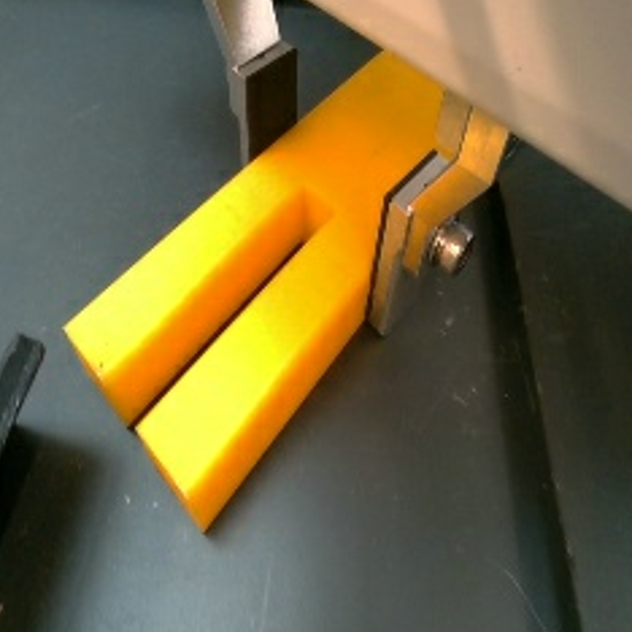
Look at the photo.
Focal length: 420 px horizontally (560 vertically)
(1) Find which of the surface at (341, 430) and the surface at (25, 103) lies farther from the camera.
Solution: the surface at (25, 103)
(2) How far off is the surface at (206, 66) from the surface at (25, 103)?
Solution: 0.085 metres
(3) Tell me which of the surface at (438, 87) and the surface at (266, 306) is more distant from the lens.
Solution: the surface at (438, 87)
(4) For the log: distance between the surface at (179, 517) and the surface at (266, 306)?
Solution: 0.047 metres
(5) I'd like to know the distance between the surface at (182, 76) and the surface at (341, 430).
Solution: 0.157 metres
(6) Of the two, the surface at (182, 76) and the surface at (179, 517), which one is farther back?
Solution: the surface at (182, 76)
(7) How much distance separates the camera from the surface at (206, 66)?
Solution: 0.209 metres
